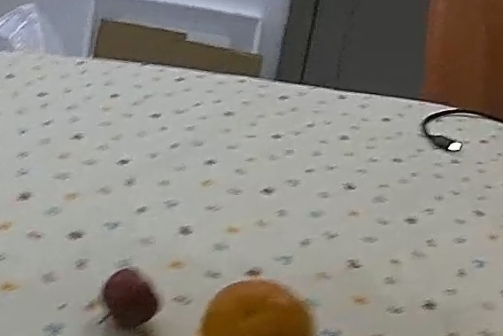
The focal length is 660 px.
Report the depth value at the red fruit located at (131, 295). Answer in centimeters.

26.0 centimeters

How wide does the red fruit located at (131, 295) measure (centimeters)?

2.4 centimeters

